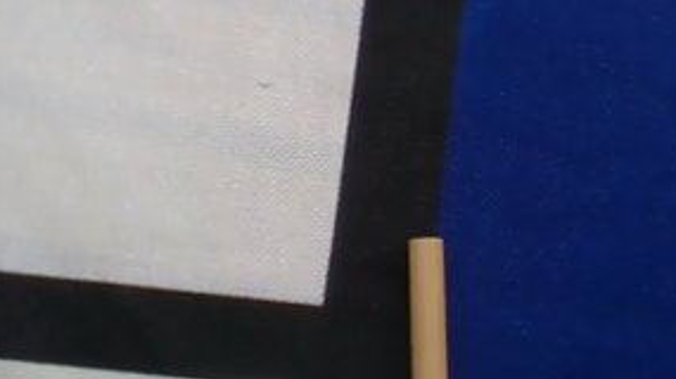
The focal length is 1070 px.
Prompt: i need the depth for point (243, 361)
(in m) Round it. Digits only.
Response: 0.27

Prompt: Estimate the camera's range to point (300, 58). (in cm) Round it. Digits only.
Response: 28

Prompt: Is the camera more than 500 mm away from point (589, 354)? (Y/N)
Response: N.

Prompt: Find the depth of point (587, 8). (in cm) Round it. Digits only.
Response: 29

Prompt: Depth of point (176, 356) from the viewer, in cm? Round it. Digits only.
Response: 27

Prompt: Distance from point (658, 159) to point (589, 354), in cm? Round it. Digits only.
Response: 5

